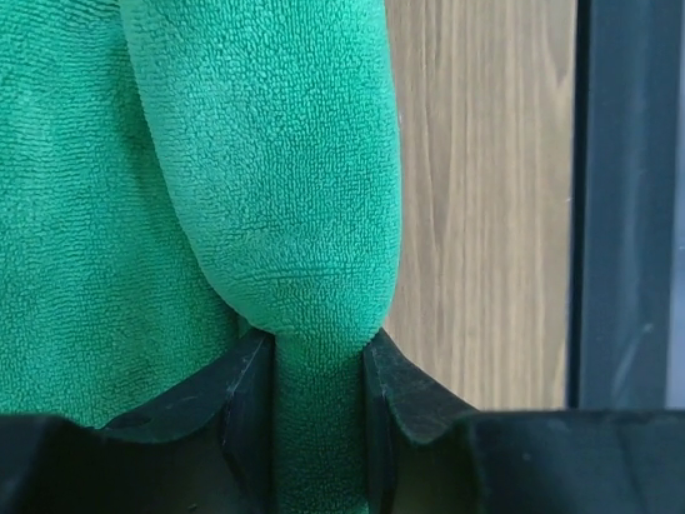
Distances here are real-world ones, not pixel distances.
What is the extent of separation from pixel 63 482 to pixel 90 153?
0.100m

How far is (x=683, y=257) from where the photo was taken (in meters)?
0.378

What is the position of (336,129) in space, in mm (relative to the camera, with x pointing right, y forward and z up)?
(-1, 113, 29)

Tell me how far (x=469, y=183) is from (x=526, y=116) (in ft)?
0.188

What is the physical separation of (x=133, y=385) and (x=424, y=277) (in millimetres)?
120

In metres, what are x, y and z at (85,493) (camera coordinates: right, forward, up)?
(-0.023, 0.043, -0.021)

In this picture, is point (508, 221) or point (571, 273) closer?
point (508, 221)

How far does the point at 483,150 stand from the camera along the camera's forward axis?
223mm

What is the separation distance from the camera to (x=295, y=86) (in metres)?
0.110

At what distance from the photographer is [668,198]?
1.162 feet

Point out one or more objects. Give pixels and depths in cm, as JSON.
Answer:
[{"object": "dark upright strip", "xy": [621, 179], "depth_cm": 31.0}]

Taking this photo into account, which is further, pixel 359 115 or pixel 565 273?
pixel 565 273

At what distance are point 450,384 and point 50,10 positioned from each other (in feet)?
0.631

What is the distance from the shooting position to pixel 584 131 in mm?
282

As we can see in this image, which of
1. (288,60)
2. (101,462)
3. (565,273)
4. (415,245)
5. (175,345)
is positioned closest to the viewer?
(101,462)

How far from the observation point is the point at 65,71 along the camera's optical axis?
11.7 centimetres

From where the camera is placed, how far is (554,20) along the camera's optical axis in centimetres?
25.6

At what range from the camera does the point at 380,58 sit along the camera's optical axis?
4.69 inches
